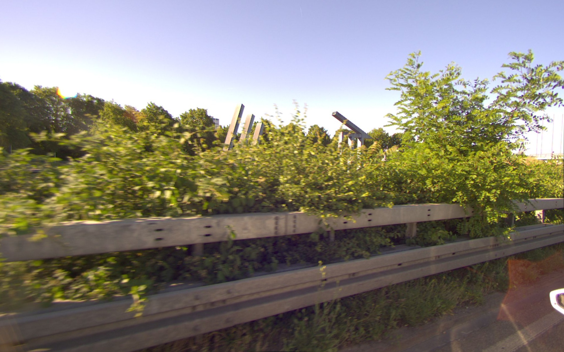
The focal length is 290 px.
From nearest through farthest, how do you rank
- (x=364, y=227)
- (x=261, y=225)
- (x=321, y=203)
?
(x=261, y=225) → (x=321, y=203) → (x=364, y=227)

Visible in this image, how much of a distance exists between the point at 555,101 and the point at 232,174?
12.8 feet

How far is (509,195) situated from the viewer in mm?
3488

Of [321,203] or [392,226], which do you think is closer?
[321,203]

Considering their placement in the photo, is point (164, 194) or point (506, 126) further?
point (506, 126)

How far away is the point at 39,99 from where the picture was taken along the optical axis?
70.6 metres

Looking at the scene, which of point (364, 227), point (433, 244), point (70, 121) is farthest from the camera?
point (70, 121)

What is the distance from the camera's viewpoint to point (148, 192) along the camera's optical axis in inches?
90.8

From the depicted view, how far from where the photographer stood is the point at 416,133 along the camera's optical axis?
13.8ft

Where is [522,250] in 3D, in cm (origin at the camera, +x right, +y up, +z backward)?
(404, -119, -491)

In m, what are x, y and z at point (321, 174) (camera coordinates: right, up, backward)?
(0.38, 0.04, -2.91)

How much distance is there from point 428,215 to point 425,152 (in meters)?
0.76

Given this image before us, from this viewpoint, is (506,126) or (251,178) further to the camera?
(506,126)

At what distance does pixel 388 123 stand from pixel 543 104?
5.99 ft

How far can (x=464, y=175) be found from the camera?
3754 millimetres

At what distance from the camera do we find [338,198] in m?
2.61

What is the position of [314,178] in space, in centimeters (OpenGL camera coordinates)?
(29, 0, -270)

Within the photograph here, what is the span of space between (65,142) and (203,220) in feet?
3.78

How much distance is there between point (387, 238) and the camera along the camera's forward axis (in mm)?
3657

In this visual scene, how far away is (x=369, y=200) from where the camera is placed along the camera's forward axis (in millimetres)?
2798

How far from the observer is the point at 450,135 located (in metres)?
3.72

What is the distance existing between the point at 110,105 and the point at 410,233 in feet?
230

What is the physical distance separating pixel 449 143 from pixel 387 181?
1027mm
